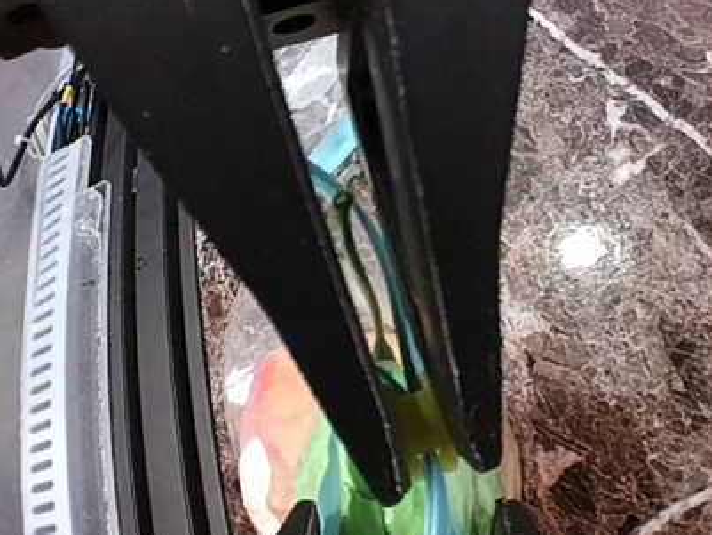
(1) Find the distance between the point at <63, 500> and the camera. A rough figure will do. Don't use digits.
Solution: Two hundred fifty-eight millimetres.
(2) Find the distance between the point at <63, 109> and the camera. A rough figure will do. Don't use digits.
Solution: Four hundred ten millimetres.
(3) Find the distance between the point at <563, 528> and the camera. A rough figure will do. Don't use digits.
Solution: One hundred seventy-eight millimetres.
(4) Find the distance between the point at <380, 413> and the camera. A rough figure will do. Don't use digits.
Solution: Sixty-nine millimetres.
